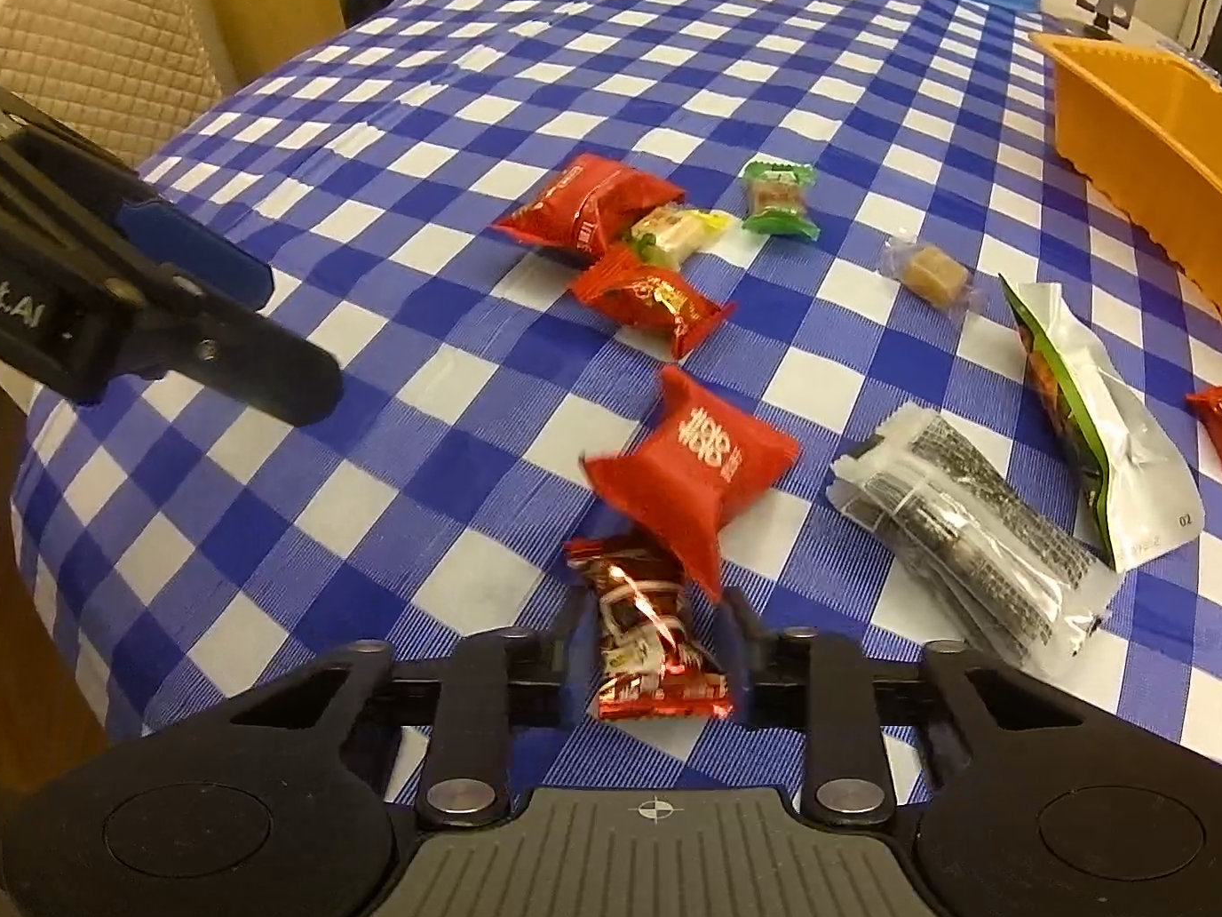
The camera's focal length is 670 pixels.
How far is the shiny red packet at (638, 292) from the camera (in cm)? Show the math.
True size ≈ 4.6 cm
Endpoints: (592, 265), (708, 334)
Size in pixels = √((708 − 592)² + (334 − 265)²) = 135 px
Distance from the camera = focal length × true size / size in pixels = 670 × 4.6 / 135 = 22.8 cm
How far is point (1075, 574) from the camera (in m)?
0.156
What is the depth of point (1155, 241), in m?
0.273
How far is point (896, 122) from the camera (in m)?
0.322
